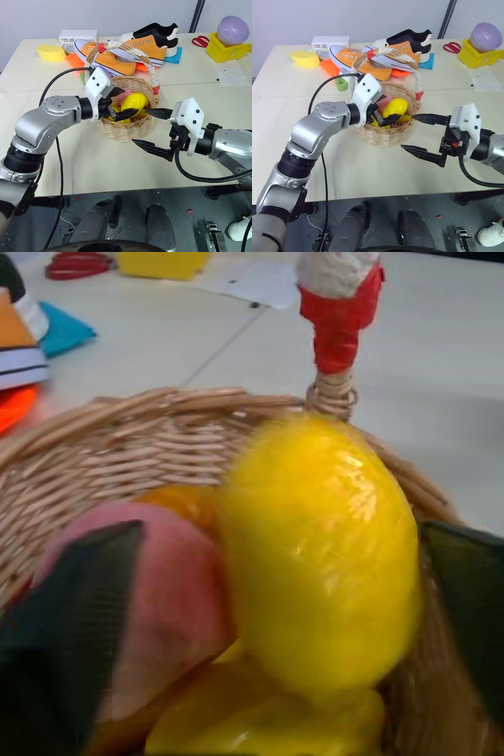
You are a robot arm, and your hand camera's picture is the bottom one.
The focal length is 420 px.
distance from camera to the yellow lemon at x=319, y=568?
0.084 m
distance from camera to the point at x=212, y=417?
0.183 m
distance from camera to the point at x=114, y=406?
0.173 m
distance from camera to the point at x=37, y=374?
0.324 m
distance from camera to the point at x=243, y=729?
0.109 m
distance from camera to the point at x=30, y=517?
0.178 m
